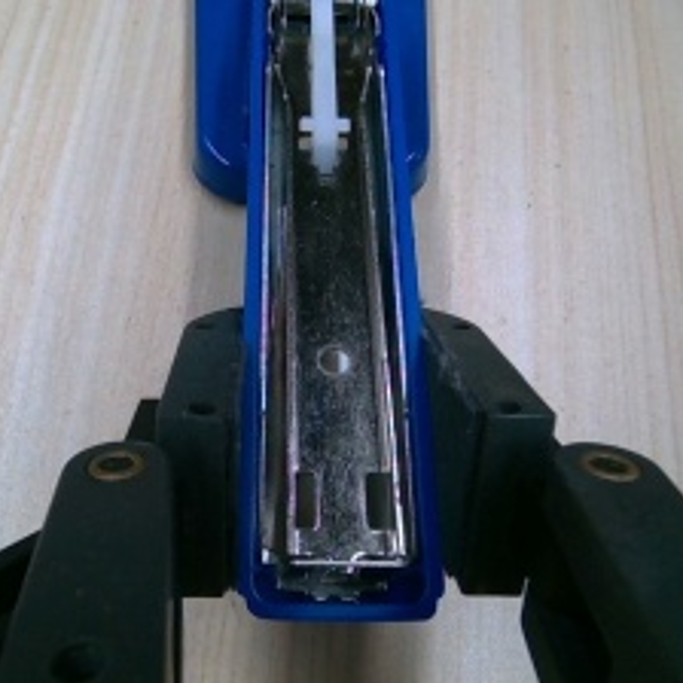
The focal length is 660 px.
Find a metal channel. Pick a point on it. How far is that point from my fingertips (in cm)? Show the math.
Where the fingertips would meet: at (343, 378), depth ~ 11.2 cm
Metal channel: at (333, 486), depth ~ 8.6 cm
Ahead = object depth - fingertip depth = 8.6 - 11.2 = -2.6 cm
Right of the fingertips ~ -0.3 cm
Down from the fingertips ~ 1.4 cm
Distance = sqrt(ahead**2 + right**2 + down**2) = sqrt((-2.6)**2 + (-0.3)**2 + 1.4**2) = 3.0 cm
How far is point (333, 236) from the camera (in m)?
0.100
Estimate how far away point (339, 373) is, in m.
0.092
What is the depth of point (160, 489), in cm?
6.8
